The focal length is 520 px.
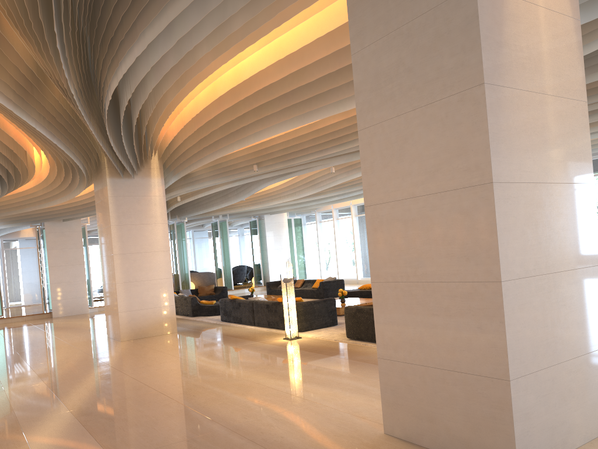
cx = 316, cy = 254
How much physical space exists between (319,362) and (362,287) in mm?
8244

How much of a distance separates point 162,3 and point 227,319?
9.38m

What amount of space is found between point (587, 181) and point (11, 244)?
26.9 meters

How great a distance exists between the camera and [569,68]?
12.6 ft

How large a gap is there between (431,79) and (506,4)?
655mm

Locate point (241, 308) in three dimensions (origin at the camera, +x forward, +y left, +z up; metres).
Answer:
(12.06, 1.76, -1.27)

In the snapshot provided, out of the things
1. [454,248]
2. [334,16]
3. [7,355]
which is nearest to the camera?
[454,248]

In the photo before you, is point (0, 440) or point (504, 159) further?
point (0, 440)

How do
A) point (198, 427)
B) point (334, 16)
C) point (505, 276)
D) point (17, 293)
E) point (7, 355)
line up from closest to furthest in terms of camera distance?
point (505, 276) → point (198, 427) → point (334, 16) → point (7, 355) → point (17, 293)

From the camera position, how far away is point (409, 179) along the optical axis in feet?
12.6

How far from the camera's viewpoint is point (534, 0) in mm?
3613

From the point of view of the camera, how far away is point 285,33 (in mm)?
6191

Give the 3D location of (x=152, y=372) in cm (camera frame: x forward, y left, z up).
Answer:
(760, 242, -173)

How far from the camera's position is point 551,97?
12.1ft

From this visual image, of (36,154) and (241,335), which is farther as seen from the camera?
(36,154)

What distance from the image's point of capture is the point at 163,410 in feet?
18.1

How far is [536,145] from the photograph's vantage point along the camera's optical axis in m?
3.54

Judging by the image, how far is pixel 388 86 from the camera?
12.9ft

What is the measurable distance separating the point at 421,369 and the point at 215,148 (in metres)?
6.95

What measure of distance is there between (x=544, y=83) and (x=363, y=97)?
1.34 metres

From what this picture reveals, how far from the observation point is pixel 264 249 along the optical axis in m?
24.5

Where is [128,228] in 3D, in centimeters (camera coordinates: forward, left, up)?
(1131, 412, 57)

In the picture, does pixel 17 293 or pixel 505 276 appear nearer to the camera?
pixel 505 276
